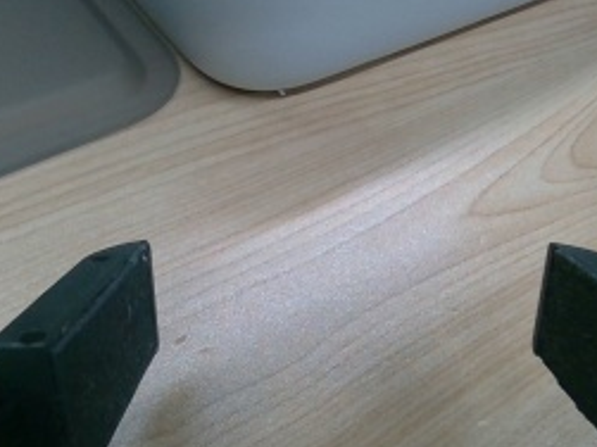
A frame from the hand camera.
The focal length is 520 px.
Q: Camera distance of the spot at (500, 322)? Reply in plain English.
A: The z-distance from the camera to the spot at (500, 322) is 129mm.
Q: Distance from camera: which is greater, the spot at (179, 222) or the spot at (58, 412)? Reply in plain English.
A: Ranking the spot at (179, 222) and the spot at (58, 412) by depth, the farther comes out as the spot at (179, 222).
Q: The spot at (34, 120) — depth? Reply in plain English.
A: The spot at (34, 120) is at a depth of 152mm.
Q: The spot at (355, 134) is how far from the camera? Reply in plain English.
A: The distance between the camera and the spot at (355, 134) comes out to 164mm.
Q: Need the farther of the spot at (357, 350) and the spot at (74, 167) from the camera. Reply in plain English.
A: Between the spot at (357, 350) and the spot at (74, 167), the object deeper in the scene is the spot at (74, 167).
